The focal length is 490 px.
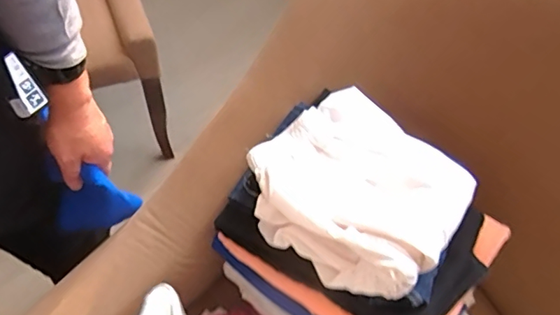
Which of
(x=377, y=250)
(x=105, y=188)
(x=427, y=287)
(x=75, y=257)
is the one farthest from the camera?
(x=75, y=257)

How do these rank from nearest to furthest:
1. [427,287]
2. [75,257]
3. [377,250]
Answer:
[377,250] → [427,287] → [75,257]

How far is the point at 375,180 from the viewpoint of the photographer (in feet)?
1.729

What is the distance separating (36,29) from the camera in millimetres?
483

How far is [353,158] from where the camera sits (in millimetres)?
544

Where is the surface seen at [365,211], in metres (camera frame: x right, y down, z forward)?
(0.086, 0.055, 0.496)

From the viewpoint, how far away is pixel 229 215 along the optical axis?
585 millimetres

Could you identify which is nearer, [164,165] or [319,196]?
[319,196]

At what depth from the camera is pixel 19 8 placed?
464 millimetres

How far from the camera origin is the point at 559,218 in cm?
63.0

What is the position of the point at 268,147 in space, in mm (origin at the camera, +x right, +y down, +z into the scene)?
(-14, -11, 561)

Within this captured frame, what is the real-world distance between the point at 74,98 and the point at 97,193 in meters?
0.148

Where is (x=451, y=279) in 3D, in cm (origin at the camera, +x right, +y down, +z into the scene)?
(18.8, 13.4, 53.9)

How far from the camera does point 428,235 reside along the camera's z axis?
485 mm

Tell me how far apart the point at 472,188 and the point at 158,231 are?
0.412 m

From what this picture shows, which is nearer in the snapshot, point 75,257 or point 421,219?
point 421,219

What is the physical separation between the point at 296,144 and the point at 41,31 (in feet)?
0.947

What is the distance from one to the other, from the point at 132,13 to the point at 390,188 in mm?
771

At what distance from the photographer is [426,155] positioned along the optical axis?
0.562 meters

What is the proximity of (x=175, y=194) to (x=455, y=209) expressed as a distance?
374 mm

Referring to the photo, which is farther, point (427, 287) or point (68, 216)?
point (68, 216)

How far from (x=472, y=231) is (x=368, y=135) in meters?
0.172

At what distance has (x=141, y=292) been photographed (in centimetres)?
64.8
